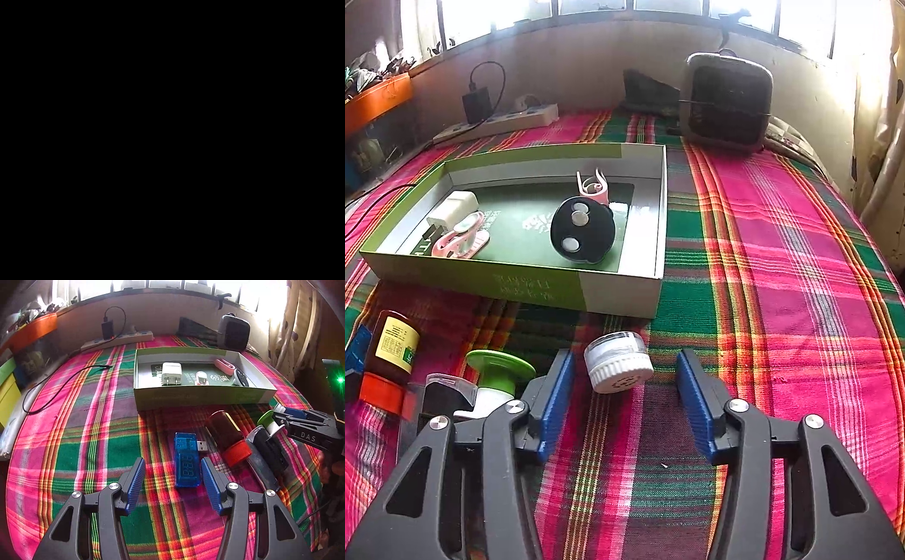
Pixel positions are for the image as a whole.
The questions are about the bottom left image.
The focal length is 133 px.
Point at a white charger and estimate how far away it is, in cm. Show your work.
Location: (171, 372)
Edges: (161, 373), (182, 374)
Apparent span = sqrt((182 - 161)**2 + (374 - 373)**2) = 21 px
True span ~ 3.1 cm
Distance = focal length * true span / apparent span = 133 * 3.1 / 21 = 19.6 cm
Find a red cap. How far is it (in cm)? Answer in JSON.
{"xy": [237, 453], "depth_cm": 11.2}
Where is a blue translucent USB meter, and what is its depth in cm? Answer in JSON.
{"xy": [187, 458], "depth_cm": 11.9}
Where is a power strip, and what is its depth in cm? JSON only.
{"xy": [118, 340], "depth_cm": 34.8}
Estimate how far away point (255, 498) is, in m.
0.064
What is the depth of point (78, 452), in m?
0.127
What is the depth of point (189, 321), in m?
0.414
